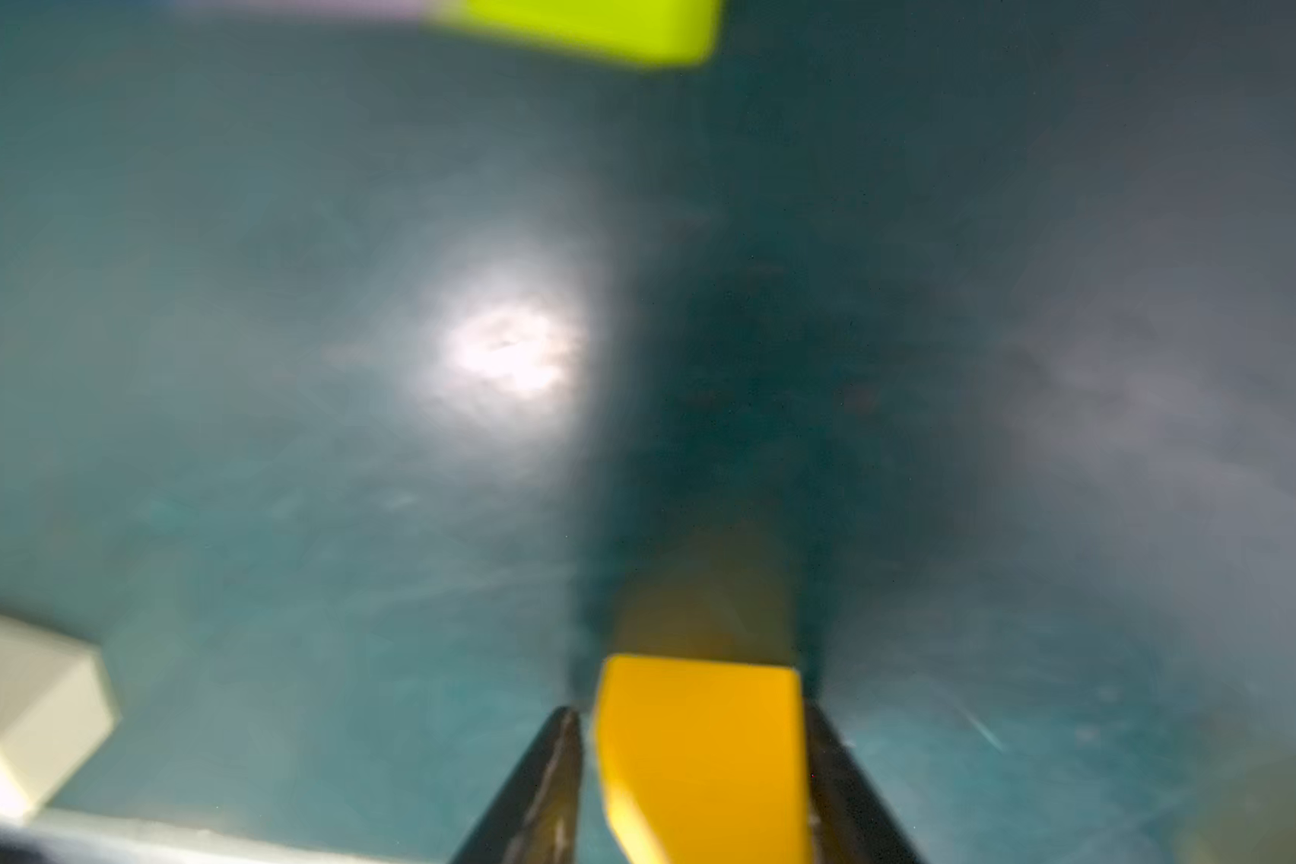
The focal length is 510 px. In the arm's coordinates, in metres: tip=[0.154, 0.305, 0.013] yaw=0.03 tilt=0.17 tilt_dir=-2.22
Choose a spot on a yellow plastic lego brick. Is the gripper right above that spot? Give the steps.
Yellow plastic lego brick: pixel (699, 727)
Spot straight below the gripper: (679, 712)
Offset right in the picture ≈ 0.005 m
Offset up in the picture ≈ 0.019 m (as if seen from straight overhead; perspective puts the point's pixel below the landing spot)
Picture right, in the arm's axes = (cos(yaw), sin(yaw)) = (cos(0.03), sin(0.03)) = (1.000, 0.030)
Picture up, in the arm's axes = (-sin(yaw), cos(yaw)) = (-0.030, 1.000)
Move = offset right · picture right + offset up · picture up = 0.005 · (1.000, 0.030) + 0.019 · (-0.030, 1.000) = (0.004, 0.019) m
Goal = tip + move = (0.154, 0.305) + (0.004, 0.019) = (0.158, 0.324) m
Distance to move = √(0.004² + 0.019²) = 0.019 m
Lined up (within 0.02 m)? 0.019 < 0.02, so yes
